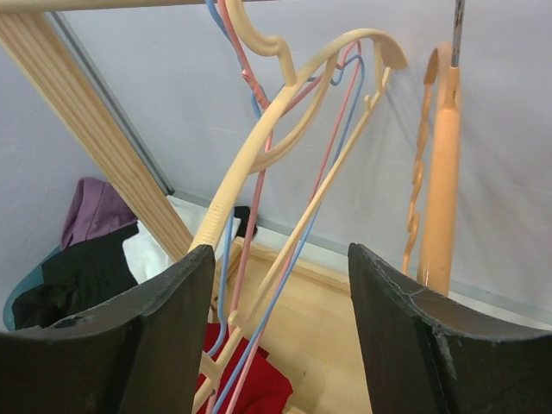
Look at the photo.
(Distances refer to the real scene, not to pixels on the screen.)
* **point-to-point distance point (x=331, y=270)–point (x=397, y=168):** 24.2 centimetres.
* **point-to-point distance point (x=437, y=332)–point (x=284, y=18):** 47.1 centimetres.
* **point-to-point distance point (x=128, y=74)–point (x=160, y=252):** 35.1 centimetres.
* **point (x=284, y=18) camera range:** 45.9 centimetres.
